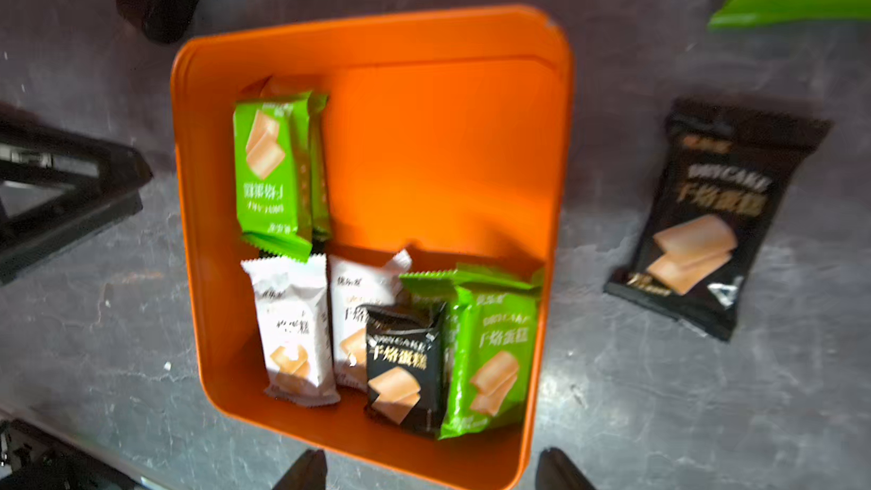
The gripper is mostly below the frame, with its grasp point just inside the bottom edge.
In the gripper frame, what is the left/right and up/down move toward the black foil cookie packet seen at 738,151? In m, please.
Move 0.12 metres to the right and 0.06 metres up.
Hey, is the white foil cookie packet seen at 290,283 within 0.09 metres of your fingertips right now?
No.
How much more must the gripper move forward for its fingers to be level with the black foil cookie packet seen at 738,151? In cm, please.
Close to 9 centimetres.
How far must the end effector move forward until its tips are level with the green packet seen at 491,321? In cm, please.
About 8 centimetres.
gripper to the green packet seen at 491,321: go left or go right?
Hmm, right.
